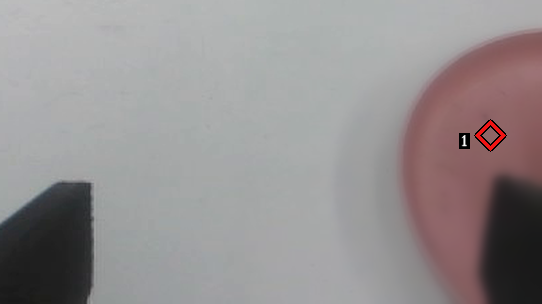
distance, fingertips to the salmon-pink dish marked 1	12.0 inches
